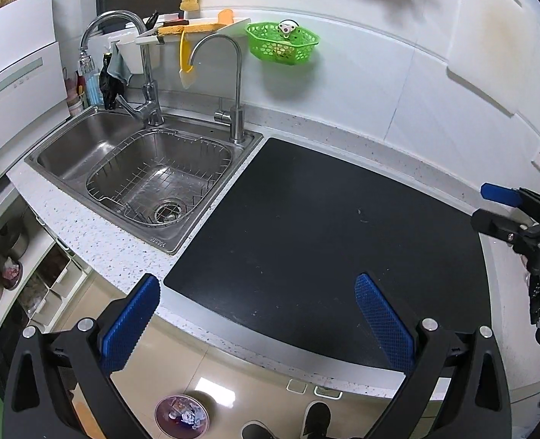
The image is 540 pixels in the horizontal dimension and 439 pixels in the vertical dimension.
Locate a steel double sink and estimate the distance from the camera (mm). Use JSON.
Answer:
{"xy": [141, 176], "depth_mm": 611}

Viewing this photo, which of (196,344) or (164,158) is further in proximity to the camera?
(196,344)

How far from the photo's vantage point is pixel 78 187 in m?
0.414

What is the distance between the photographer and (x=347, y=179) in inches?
20.20

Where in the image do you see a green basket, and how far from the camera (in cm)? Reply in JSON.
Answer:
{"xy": [282, 43], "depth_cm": 35.7}

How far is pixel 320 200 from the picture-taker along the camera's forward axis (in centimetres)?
45.9

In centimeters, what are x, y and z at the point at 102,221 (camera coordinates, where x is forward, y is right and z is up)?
(36.4, -31.6, -0.7)

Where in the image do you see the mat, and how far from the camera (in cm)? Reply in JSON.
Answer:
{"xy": [332, 237], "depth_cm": 40.4}

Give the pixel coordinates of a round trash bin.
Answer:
[180,415]

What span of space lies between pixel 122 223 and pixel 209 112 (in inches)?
17.49

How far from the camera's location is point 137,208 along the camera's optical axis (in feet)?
1.897

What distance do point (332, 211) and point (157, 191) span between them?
492 millimetres

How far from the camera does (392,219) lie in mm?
450

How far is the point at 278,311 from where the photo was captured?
0.312m

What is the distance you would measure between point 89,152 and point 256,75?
0.722 metres

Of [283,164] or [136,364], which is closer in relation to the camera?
[283,164]

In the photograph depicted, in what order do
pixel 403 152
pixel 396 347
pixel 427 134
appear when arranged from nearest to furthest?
pixel 396 347 → pixel 427 134 → pixel 403 152

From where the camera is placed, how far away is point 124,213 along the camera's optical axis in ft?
1.285

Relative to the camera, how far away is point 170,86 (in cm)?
62.3

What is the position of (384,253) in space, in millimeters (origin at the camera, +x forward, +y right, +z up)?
(393, 211, -64)

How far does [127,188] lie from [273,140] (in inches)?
16.90
